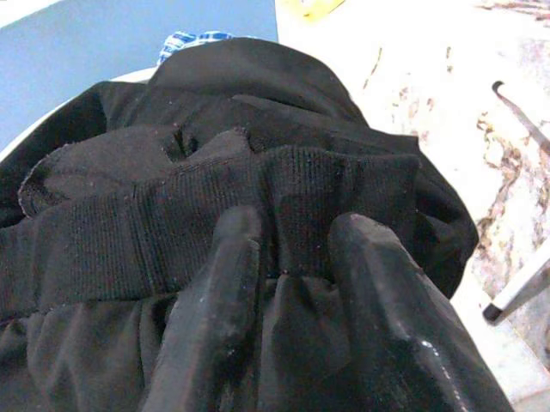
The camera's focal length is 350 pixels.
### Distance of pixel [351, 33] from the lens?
Around 109.3 cm

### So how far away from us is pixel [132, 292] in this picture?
Around 11.8 cm

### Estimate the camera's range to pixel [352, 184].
Around 11.7 cm

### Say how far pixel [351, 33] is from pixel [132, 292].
Around 116.4 cm

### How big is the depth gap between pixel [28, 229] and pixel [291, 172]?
Around 2.3 cm

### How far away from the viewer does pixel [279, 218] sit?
Around 11.1 cm

